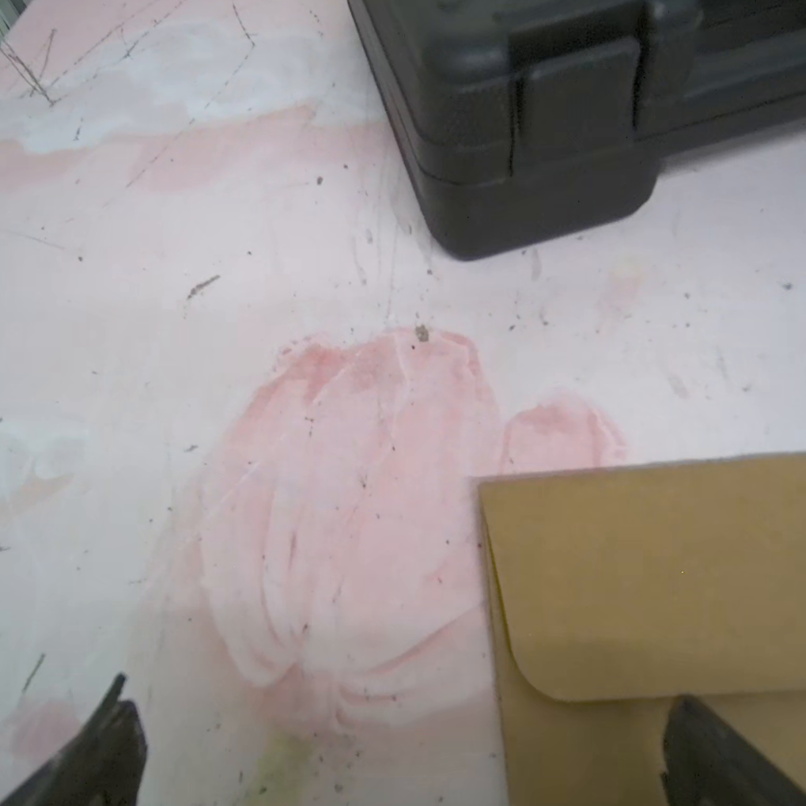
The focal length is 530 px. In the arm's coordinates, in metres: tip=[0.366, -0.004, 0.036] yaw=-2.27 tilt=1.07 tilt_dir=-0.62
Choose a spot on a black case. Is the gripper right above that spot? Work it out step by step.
Black case: at (550, 77)
Going straight down, the gripper lands at: (417, 742)
Offset right in the picture: about 0.040 m
Offset up in the picture: about 0.129 m
Picture right, in the arm's axes = (cos(yaw), sin(yaw)) = (cos(-2.27), sin(-2.27)) = (-0.644, -0.765)
Picture up, in the arm's axes = (-sin(yaw), cos(yaw)) = (0.765, -0.644)
Move = offset right * picture right + offset up * picture up = 0.040 * (-0.644, -0.765) + 0.129 * (0.765, -0.644) = (0.073, -0.114) m
Goal = tip + move = (0.366, -0.004) + (0.073, -0.114) = (0.439, -0.118) m
Length of the move = sqrt(0.073^2 + (-0.114)^2) = 0.135 m
Lined up (within 0.02 m)? 0.135 >= 0.02, so no
